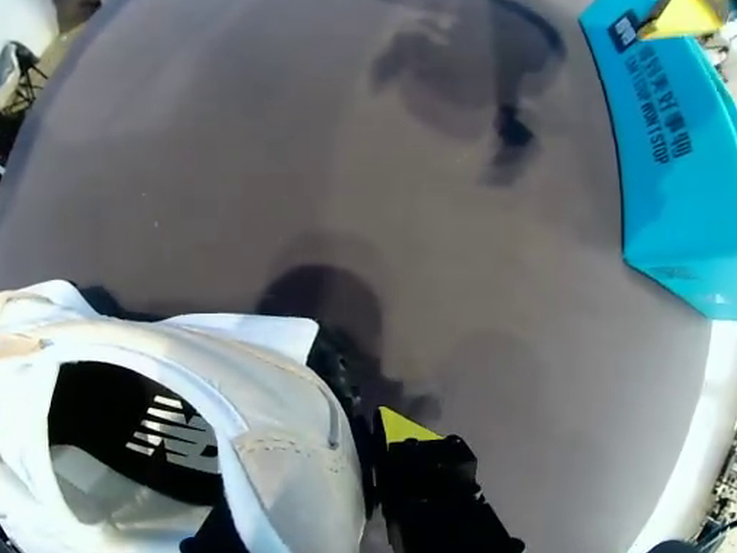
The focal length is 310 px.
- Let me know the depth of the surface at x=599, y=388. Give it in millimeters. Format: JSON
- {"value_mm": 187}
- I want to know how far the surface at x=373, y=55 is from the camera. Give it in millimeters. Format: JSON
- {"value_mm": 182}
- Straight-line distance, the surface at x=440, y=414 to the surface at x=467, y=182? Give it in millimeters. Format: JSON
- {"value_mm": 146}
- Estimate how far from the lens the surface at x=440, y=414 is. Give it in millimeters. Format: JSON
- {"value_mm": 170}
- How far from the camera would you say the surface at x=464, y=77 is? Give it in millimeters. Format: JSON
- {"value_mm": 189}
